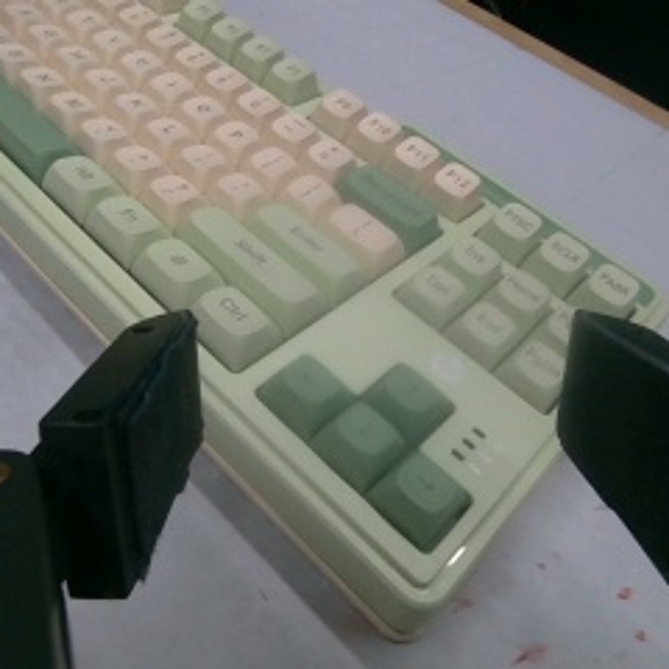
Q: Does one of the arrow keys fit in 0.3 in of space side to side?
A: No
